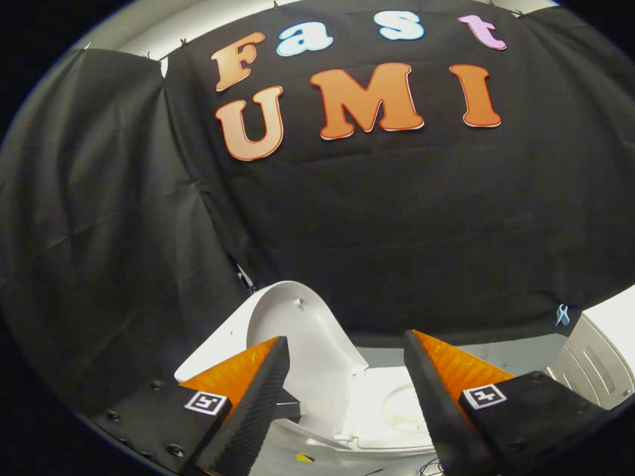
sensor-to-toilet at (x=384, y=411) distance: 18.7 in
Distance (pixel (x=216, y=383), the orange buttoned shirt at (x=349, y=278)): not in this picture
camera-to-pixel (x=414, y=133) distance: 31.0 in
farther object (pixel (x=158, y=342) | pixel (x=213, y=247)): pixel (x=213, y=247)
